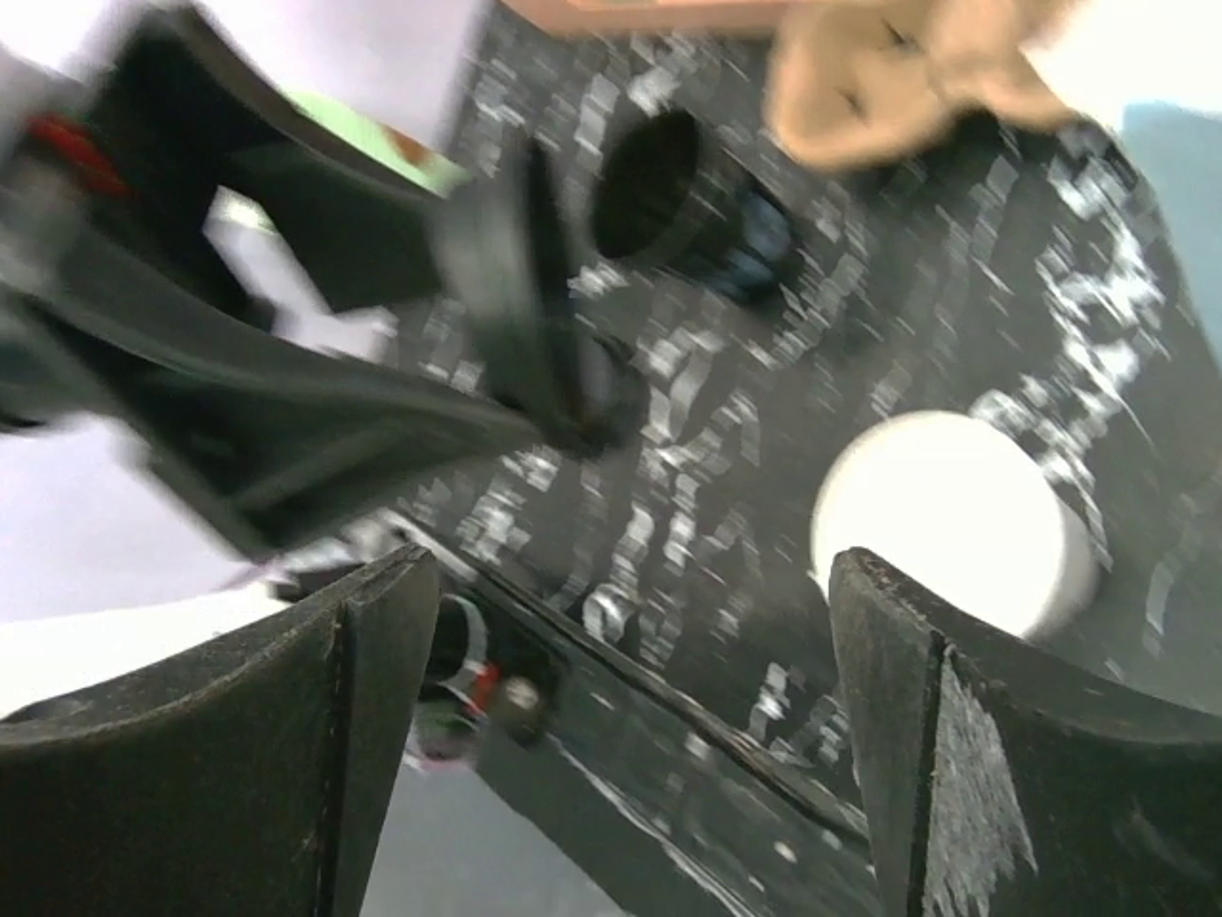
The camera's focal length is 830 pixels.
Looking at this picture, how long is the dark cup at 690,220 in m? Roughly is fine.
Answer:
roughly 0.11 metres
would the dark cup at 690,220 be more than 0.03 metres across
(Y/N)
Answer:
Y
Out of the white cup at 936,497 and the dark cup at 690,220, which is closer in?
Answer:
the white cup
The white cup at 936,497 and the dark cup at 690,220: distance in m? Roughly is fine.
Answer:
roughly 0.19 metres
